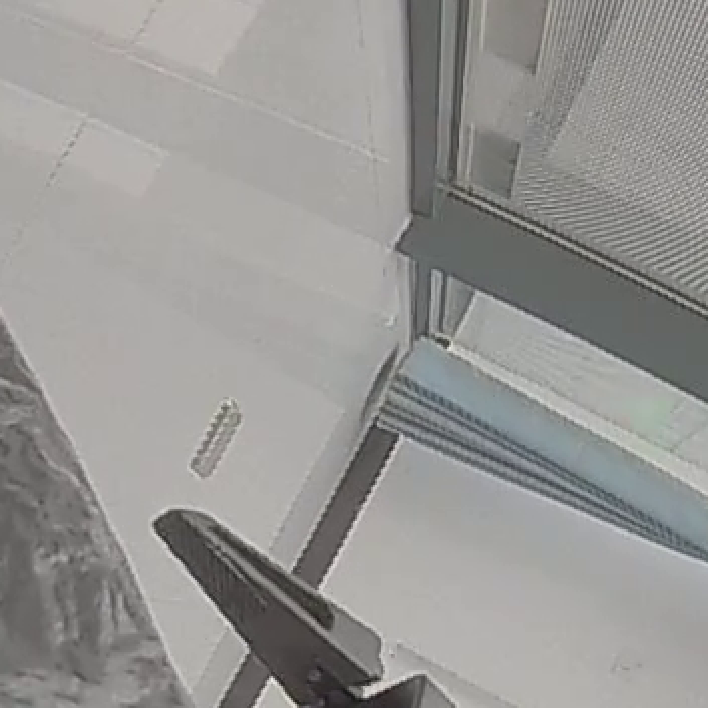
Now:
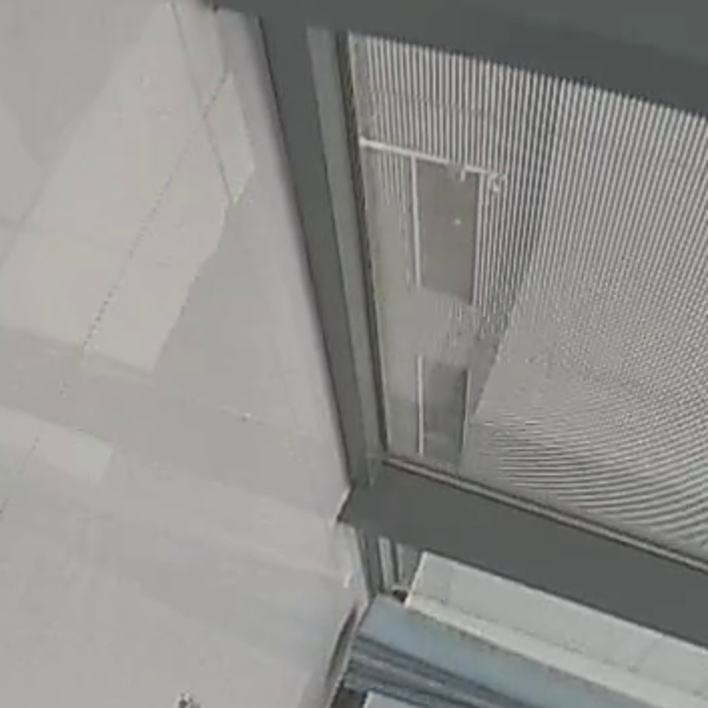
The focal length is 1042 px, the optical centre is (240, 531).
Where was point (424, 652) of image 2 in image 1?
[462, 401]
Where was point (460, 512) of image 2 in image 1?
[519, 251]
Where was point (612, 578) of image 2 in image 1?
[667, 343]
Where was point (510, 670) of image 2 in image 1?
[543, 432]
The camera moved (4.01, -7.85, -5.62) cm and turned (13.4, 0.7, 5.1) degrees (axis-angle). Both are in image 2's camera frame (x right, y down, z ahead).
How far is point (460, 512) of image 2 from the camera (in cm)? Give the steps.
In image 1: (519, 251)
Lens distortion: too large to triangulate
Depth ≈ 213.7 cm
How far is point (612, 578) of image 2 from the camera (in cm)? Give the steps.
In image 1: (667, 343)
Lens distortion: too large to triangulate
Depth ≈ 206.2 cm
